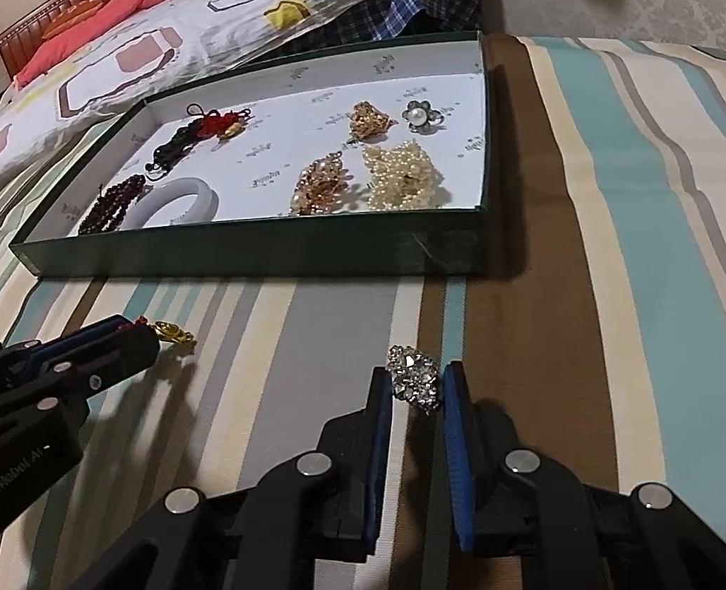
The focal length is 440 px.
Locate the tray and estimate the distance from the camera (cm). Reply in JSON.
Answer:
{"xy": [258, 261], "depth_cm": 18.8}

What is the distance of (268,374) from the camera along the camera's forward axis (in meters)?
0.16

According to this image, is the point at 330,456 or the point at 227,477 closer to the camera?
the point at 330,456

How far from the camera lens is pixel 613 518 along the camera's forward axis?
5.8 cm

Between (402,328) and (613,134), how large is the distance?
171 mm

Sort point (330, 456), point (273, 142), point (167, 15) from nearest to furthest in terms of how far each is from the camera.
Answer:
1. point (330, 456)
2. point (273, 142)
3. point (167, 15)

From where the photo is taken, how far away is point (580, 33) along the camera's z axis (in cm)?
67.4

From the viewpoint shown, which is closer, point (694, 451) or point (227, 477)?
point (694, 451)

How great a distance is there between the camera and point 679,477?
9.7 centimetres

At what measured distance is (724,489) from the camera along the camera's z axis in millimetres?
87

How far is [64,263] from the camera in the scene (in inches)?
9.24

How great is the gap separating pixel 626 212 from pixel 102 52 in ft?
3.50

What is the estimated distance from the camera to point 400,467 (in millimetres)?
128

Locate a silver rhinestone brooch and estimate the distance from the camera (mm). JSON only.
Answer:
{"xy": [415, 379], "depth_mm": 132}

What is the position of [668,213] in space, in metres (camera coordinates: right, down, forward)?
(0.140, -0.037, 0.160)

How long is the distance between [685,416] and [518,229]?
0.343ft

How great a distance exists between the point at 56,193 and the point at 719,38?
0.92 metres

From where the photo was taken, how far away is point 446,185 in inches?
8.19

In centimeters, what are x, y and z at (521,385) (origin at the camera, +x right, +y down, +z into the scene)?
(5.2, 3.0, 13.4)
